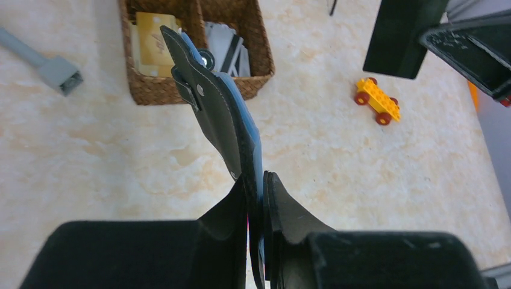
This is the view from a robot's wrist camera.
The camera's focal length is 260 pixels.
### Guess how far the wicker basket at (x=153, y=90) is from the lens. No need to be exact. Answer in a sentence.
The camera is 13 in from the wicker basket at (x=153, y=90).

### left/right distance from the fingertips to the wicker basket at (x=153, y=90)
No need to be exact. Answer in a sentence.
That's 5 in to the left.

